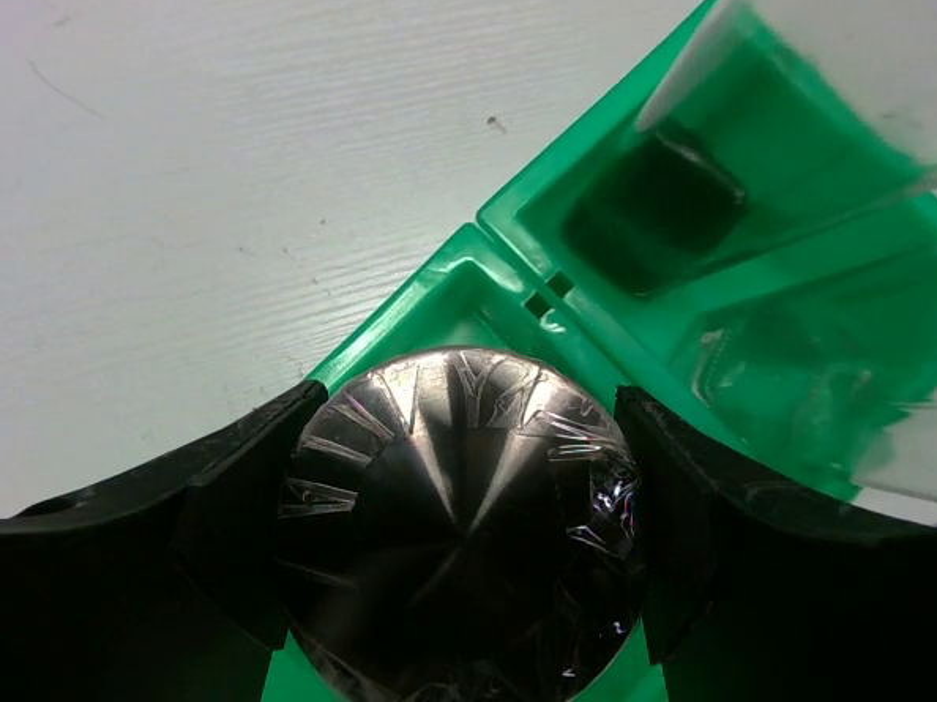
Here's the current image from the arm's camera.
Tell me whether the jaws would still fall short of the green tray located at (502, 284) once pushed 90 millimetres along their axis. No
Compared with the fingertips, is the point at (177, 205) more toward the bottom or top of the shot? Top
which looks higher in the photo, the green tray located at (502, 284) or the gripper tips The green tray located at (502, 284)
